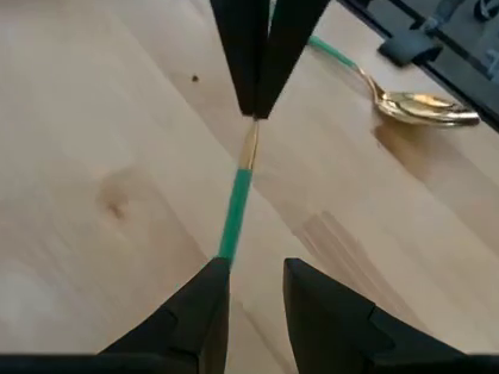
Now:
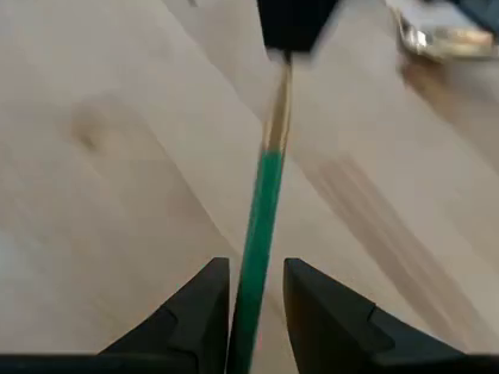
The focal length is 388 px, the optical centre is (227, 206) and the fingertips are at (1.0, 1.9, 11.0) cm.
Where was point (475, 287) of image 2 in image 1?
[436, 320]
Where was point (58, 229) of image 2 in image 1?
[92, 282]
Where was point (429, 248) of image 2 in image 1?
[395, 287]
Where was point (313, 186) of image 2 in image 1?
[298, 238]
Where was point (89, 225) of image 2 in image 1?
[117, 278]
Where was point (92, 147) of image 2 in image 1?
[118, 212]
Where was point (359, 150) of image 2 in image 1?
[335, 204]
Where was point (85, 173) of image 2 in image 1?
[112, 235]
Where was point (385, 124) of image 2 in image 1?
[360, 181]
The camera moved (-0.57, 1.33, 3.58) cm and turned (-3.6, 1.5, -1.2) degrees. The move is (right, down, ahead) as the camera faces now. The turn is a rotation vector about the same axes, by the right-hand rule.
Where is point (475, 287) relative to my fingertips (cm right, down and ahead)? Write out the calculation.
In image 1: (436, 320)
Lens distortion: small
Corrected for the turn = (436, 320) rotated by (3.6, -1.5, 1.2) degrees = (418, 297)
Shift in x = 418 − 475 = -57 px
Pixels from centre = 418 − 227 = 191 px
Depth = (focal length × move right − pixels from centre × move ahead) ÷ shift = (388 × (-0.57) − 191 × 3.58) ÷ (-57) = (-221.16 − 683.78) ÷ (-57) = -904.94 ÷ (-57) = 15.9 cm
Right of the camera ≈ 10.3 cm
Down from the camera ≈ 3.4 cm
From the fingertips = (right, down, depth) − fingertips = (10.3, 3.4, 15.9) − (1.0, 1.9, 11.0) = (9.3, 1.5, 4.9) cm
Between the fingers? no
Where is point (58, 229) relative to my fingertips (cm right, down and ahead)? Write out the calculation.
In image 1: (92, 282)
Lens distortion: small
Corrected for the turn = (92, 282) rotated by (3.6, -1.5, 1.2) degrees = (81, 255)
Shift in y = 255 − 229 = 26 px
Pixels from centre = 255 − 206 = 49 px
Depth = (focal length × move down − pixels from centre × move ahead) ÷ shift = (388 × 1.33 − 49 × 3.58) ÷ 26 = (516.04 − 175.42) ÷ 26 = 340.62 ÷ 26 = 13.1 cm
Right of the camera = (x − centre x) × depth ÷ focal length = (58 − 227) × 13.1 ÷ 388 = -5.7 cm
Down from the camera = (y − centre y) × depth ÷ focal length = (229 − 206) × 13.1 ÷ 388 = 0.8 cm
From the fingertips = (right, down, depth) − fingertips = (-5.7, 0.8, 13.1) − (1.0, 1.9, 11.0) = (-6.7, -1.1, 2.1) cm
Between the fingers? no
